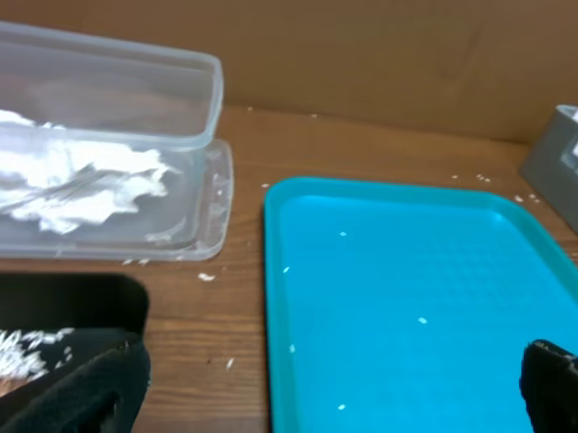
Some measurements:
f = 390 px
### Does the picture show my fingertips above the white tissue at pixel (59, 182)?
no

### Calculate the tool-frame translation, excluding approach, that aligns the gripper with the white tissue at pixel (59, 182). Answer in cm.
19.4cm to the left, then 2.5cm down

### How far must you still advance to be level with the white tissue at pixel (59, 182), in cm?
18.3cm

